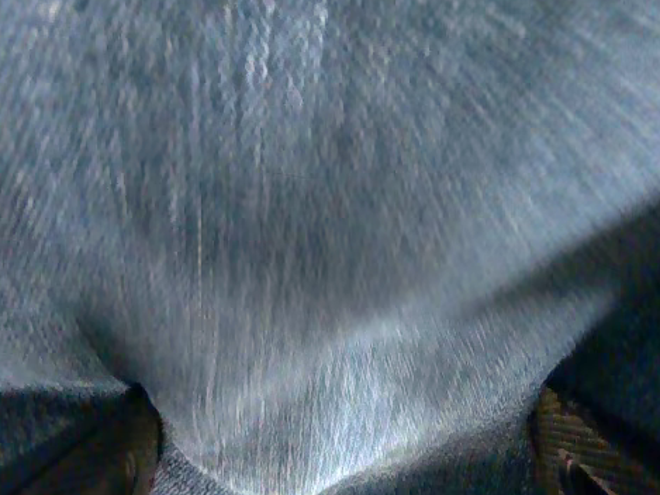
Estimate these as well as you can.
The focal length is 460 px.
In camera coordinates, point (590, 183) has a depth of 0.08 m.
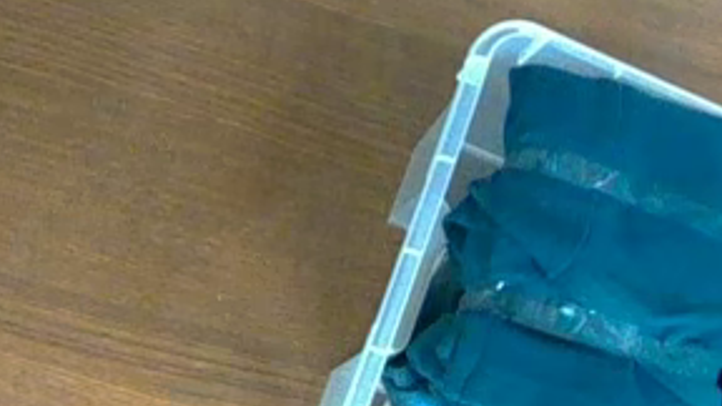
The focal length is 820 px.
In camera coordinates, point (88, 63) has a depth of 0.51 m.
